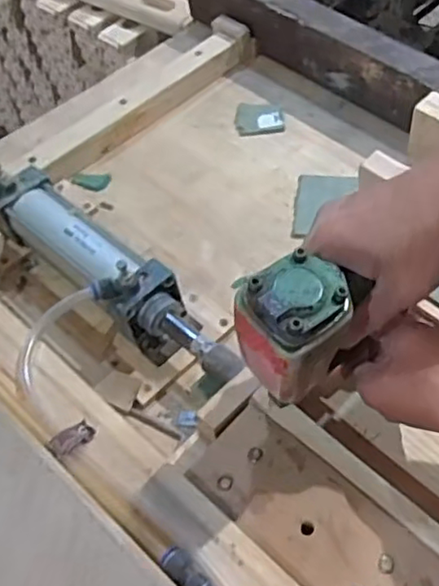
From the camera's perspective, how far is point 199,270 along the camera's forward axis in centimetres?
68.6

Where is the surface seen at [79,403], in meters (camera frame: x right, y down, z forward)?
(-0.108, 0.088, 0.519)

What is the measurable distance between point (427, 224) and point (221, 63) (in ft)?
1.78

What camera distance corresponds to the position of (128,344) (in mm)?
633

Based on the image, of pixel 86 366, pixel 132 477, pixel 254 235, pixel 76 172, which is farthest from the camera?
pixel 76 172

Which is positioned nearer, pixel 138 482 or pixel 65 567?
pixel 65 567

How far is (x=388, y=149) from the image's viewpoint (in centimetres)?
75.3

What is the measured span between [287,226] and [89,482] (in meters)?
0.36

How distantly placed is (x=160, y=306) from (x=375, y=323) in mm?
236

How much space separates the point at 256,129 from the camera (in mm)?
795

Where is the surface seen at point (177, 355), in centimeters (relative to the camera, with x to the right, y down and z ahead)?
(-3.8, 6.0, 61.2)

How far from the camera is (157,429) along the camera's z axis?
0.58m

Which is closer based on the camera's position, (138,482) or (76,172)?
(138,482)

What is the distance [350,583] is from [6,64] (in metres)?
1.28

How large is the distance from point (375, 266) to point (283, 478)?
7.11 inches

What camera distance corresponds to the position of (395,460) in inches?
20.49

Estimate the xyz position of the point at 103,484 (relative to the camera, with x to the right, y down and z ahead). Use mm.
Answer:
(-81, 138, 465)

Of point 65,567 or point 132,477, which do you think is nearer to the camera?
point 65,567

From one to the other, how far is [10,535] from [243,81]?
25.68 inches

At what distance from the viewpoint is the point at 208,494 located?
18.40 inches

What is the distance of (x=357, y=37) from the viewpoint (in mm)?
751

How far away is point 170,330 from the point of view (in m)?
0.59

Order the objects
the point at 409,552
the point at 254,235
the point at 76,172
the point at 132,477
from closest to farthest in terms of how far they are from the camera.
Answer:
the point at 409,552 < the point at 132,477 < the point at 254,235 < the point at 76,172
